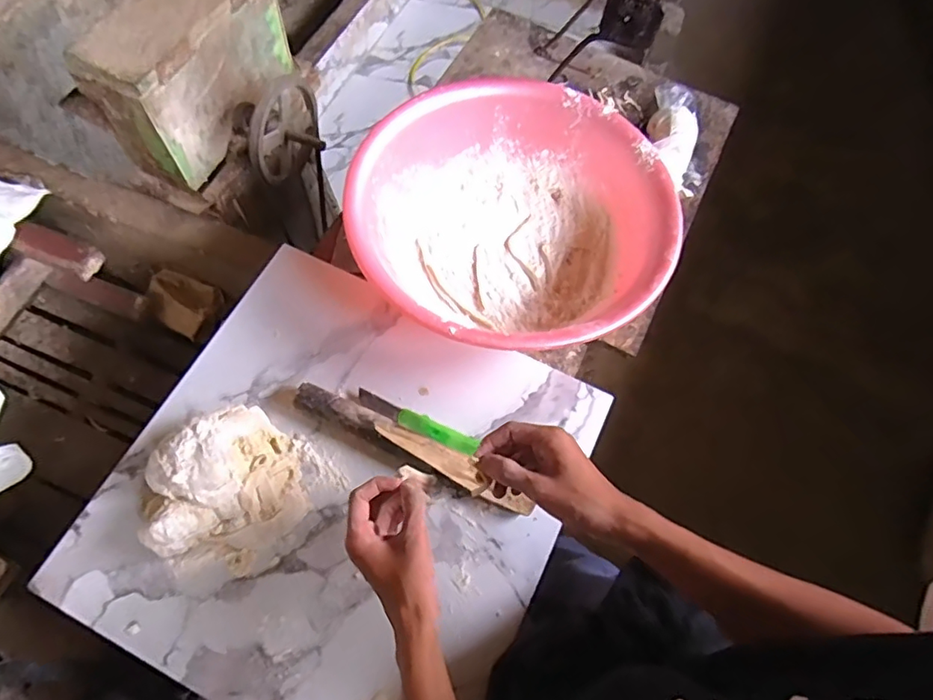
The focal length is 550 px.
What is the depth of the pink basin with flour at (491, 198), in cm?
74.1
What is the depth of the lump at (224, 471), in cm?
60.7
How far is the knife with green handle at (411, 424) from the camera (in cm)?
66.8
